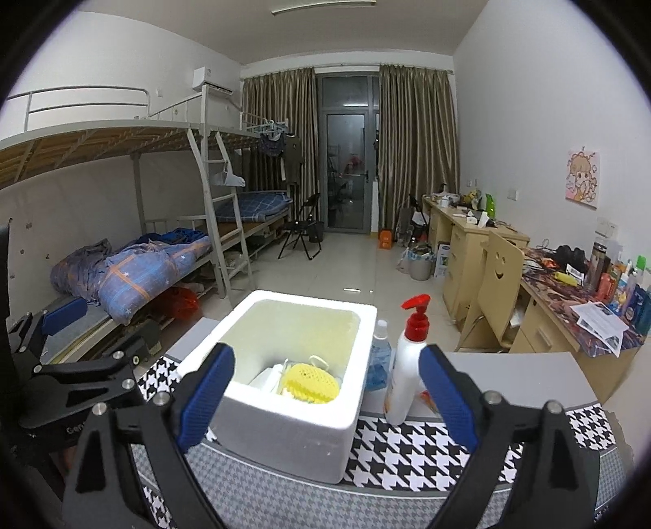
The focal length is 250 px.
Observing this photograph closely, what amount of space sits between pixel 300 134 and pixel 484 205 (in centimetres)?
270.5

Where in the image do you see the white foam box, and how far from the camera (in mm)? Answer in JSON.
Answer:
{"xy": [284, 411], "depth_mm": 171}

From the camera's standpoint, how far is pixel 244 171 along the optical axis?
12.098 feet

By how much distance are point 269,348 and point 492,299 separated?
1.095m

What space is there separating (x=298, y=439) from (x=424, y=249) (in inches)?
97.49

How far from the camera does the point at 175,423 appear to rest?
0.061 metres

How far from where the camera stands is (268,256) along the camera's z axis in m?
3.079

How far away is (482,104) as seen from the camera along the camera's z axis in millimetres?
1856

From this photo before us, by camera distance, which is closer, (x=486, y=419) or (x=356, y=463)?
(x=486, y=419)

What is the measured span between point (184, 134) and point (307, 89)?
2.334 metres

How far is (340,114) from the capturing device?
3233mm

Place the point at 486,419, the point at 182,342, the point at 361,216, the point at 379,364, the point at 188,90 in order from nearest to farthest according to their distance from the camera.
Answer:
the point at 486,419 < the point at 379,364 < the point at 182,342 < the point at 188,90 < the point at 361,216

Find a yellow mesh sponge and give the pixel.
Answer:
(311, 380)

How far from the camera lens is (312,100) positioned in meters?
3.038

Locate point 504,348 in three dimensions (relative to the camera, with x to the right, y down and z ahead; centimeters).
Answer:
(81.1, 32.1, 89.1)

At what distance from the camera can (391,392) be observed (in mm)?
297

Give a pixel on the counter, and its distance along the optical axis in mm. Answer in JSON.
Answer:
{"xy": [525, 374], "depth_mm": 349}

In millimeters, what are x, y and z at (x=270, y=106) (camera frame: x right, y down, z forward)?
(-868, -2689, 3189)

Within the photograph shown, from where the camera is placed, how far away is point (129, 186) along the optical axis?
1753 millimetres

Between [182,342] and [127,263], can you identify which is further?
[127,263]
